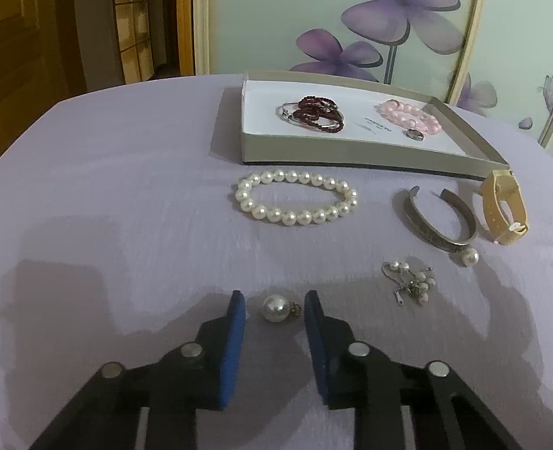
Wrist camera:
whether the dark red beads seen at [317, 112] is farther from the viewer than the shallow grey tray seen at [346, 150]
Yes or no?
yes
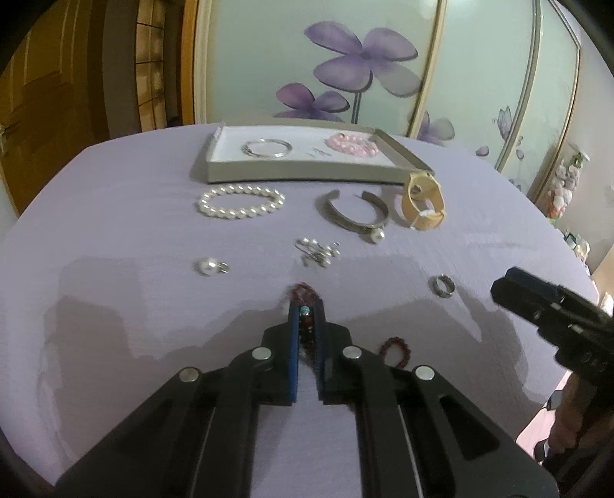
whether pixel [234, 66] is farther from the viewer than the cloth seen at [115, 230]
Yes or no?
yes
